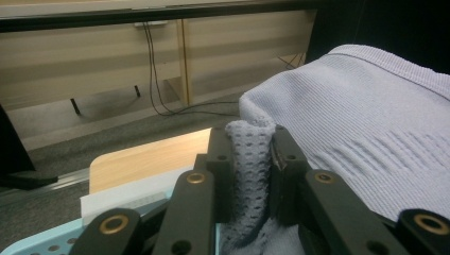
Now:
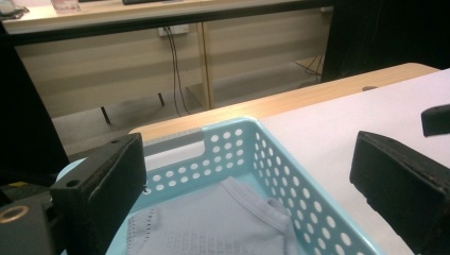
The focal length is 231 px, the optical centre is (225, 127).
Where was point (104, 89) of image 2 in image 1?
[72, 81]
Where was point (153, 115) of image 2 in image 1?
[127, 107]
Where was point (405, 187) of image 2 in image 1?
on the gripper
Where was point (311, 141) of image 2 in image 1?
hidden
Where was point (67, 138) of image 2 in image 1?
[30, 129]
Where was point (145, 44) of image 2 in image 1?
[119, 33]
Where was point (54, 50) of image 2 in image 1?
[10, 35]
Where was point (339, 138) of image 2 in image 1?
hidden
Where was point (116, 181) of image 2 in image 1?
on the gripper
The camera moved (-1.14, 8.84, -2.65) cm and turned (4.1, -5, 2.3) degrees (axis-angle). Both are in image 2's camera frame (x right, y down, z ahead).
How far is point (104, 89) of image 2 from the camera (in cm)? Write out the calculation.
In image 1: (72, 81)
Lens distortion: small
Without the rotation = (72, 81) rotated by (-4.1, 5, -2.3) degrees = (100, 105)
Disparity in y = 105 - 89 = 16 px
Pixels from centre = 105 - 127 = -22 px
Depth = (focal length × move down - pixels from centre × move ahead) / disparity = (231 × 8.84 - (-22) × (-2.65)) / 16 = (2042.04 - 58.3) / 16 = 1983.74 / 16 = 124.0 cm
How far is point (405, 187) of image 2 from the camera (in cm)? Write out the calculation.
In image 1: it moves with the camera, so can't triangulate
Estimated depth ≈ 6.8 cm
